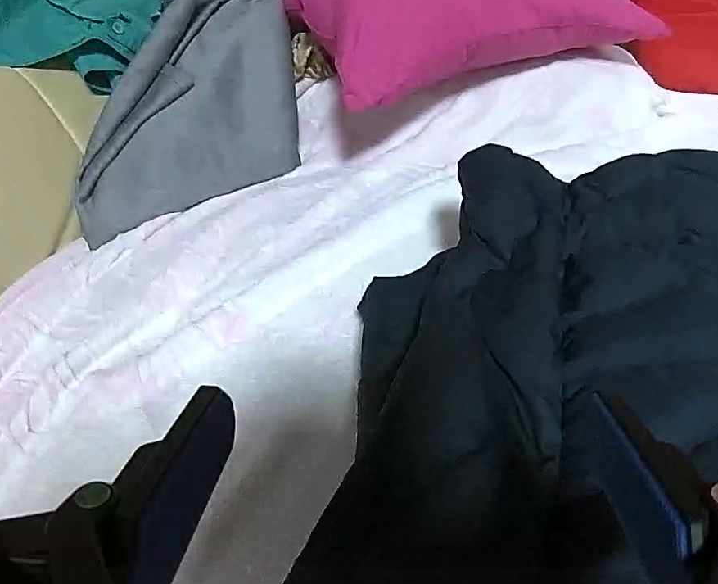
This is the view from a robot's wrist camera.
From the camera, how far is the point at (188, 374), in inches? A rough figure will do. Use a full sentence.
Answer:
From where the picture was taken, the point at (188, 374) is about 12 inches away.
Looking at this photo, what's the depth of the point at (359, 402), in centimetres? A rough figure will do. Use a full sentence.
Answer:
The z-distance from the camera to the point at (359, 402) is 27 centimetres.
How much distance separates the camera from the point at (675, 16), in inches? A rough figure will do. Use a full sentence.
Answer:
In camera coordinates, the point at (675, 16) has a depth of 24 inches.
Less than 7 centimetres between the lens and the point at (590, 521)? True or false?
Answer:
False.
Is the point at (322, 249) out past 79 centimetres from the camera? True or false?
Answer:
False.
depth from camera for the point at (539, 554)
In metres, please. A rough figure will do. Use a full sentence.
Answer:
From where the picture was taken, the point at (539, 554) is about 0.14 metres away.
